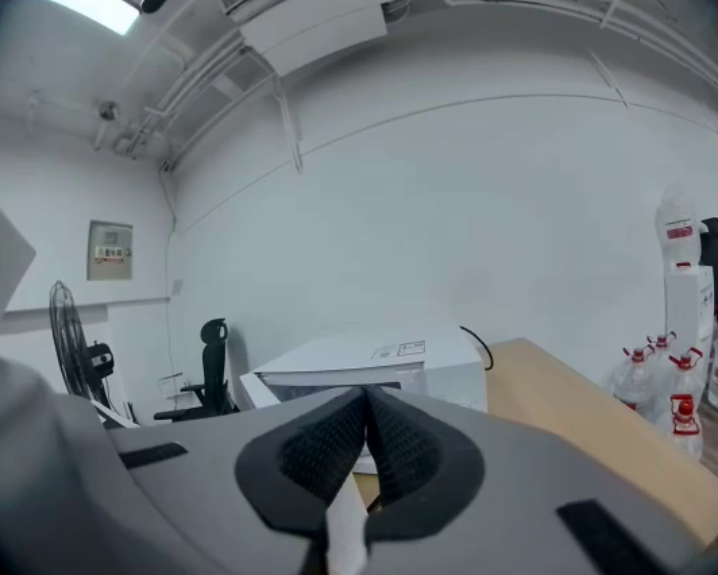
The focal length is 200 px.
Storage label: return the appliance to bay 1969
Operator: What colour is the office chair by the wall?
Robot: Black
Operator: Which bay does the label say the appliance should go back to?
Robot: Bay 1969
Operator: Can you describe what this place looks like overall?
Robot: It's a plain room with white walls and exposed pipes running along the ceiling. A white box-shaped appliance sits on a table in the middle, with a fan and an office chair off to the left. Some large clear bottles are gathered on the right.
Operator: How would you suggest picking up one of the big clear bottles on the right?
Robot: Lift it by its red handle.
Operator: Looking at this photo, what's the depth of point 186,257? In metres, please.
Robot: Somewhere near 1.78 metres.
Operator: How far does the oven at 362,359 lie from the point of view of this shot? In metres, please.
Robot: Around 0.36 metres.
